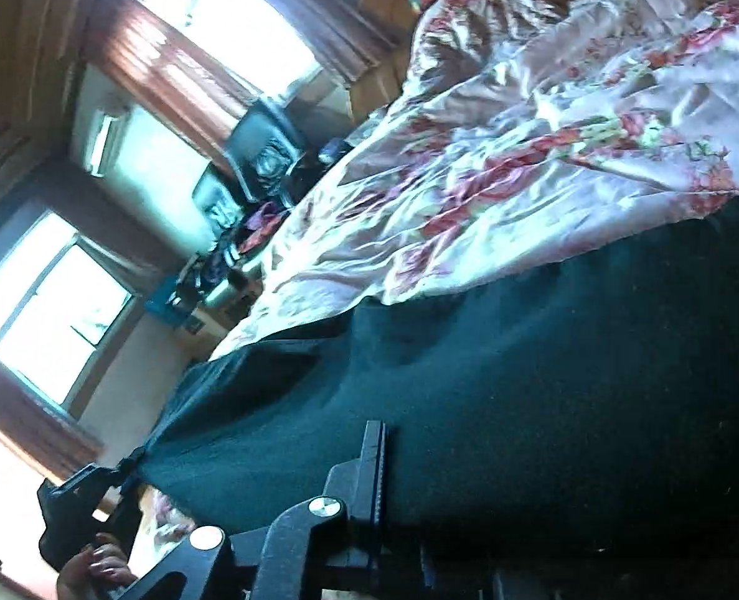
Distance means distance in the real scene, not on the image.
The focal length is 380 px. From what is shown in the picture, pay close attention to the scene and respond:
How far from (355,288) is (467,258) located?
173 millimetres

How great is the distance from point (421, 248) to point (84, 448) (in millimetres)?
3377

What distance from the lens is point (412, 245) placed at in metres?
0.44

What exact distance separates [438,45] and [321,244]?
1.03m

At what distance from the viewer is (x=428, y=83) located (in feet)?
3.14

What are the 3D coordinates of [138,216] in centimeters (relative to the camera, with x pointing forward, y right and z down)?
(324.9, -229.9, -86.6)

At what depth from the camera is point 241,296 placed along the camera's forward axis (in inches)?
91.58

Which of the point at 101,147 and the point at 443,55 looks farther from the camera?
the point at 101,147

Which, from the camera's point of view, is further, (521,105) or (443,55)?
(443,55)

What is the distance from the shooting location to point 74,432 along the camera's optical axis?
7.731ft

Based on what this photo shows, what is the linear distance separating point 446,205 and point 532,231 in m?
0.16

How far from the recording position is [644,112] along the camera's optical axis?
26.6cm

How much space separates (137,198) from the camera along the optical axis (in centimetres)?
306.5

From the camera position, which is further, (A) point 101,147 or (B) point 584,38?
(A) point 101,147

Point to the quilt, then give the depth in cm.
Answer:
[588,147], 31.4 cm

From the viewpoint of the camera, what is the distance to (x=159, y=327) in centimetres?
331.0

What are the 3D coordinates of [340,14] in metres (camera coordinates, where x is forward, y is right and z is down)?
(1.448, -0.163, -1.367)

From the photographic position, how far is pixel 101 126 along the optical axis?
2.33 m
